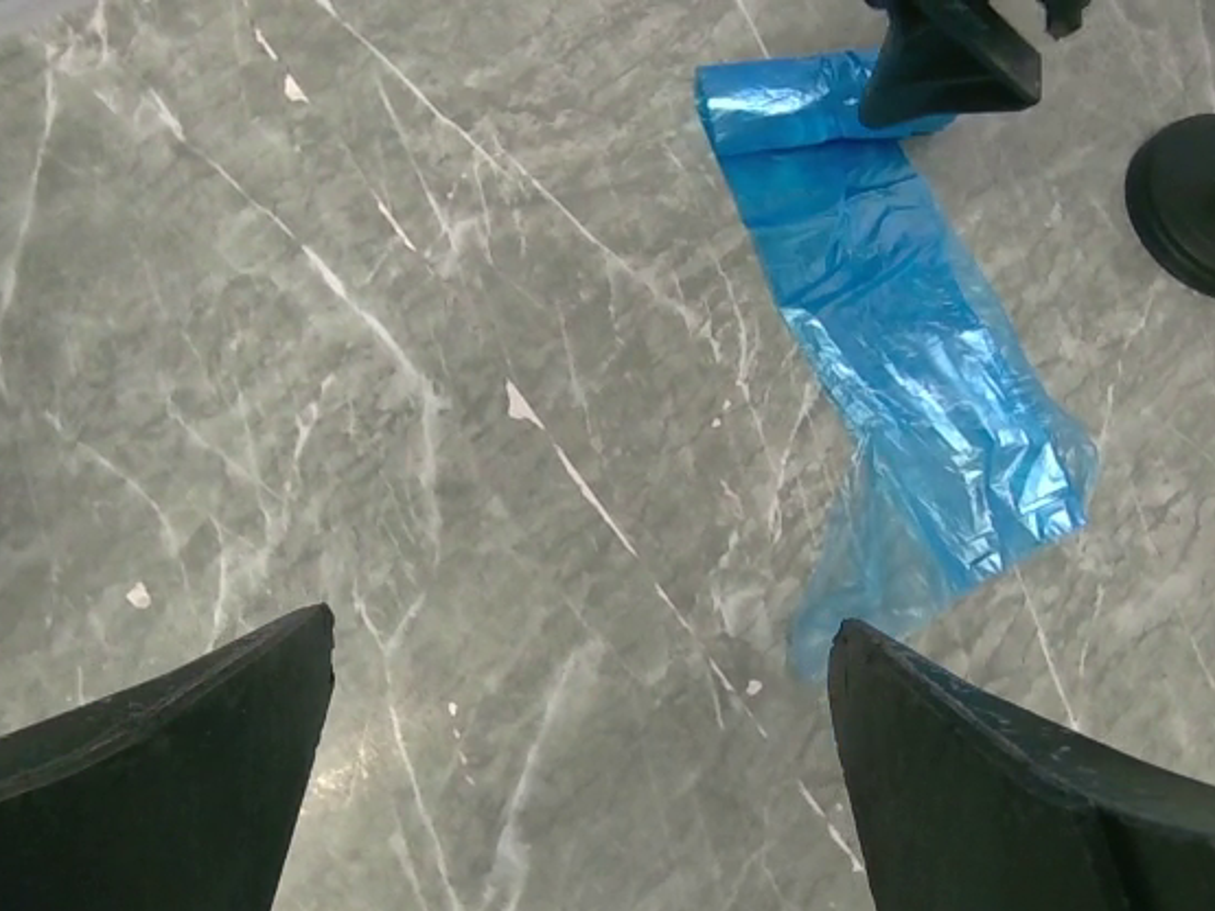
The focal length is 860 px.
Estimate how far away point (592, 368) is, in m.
0.397
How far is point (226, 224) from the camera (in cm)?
39.1
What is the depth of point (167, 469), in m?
0.361
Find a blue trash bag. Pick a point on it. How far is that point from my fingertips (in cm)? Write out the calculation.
Where the fingertips would meet: pixel (578, 633), depth ≈ 14.9 cm
Blue trash bag: pixel (973, 471), depth ≈ 40.9 cm
Ahead = object depth - fingertip depth = 40.9 - 14.9 = 26.0 cm
Right of the fingertips ≈ 17.8 cm
Down from the fingertips ≈ -4.6 cm
Straight-line distance = √(ahead² + right² + down²) = √(26.0² + 17.8² + (-4.6)²) = 31.8 cm
